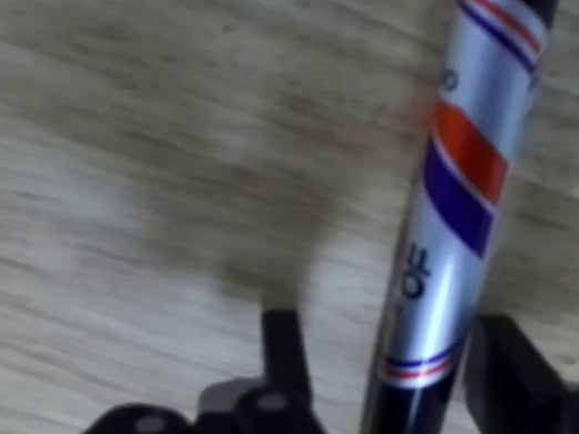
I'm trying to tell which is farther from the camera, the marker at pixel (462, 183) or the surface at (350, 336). the surface at (350, 336)
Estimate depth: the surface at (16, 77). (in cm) 14.4 cm
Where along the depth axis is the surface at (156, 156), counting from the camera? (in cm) 15.2 cm
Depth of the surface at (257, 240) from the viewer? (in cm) 16.0 cm
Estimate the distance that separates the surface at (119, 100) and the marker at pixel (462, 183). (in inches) 2.4 in
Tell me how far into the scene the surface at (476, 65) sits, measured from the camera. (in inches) 5.3 in
